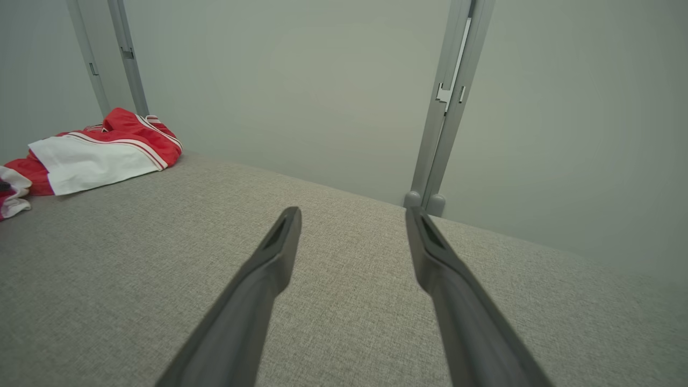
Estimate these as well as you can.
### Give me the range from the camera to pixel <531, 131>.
Around 0.473 metres

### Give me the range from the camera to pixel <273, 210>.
Around 0.299 metres

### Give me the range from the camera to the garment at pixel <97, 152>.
Around 0.316 metres

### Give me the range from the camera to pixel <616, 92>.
Around 0.395 metres

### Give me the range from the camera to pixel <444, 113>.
Around 0.519 metres

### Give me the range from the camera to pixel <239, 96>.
Around 0.646 metres

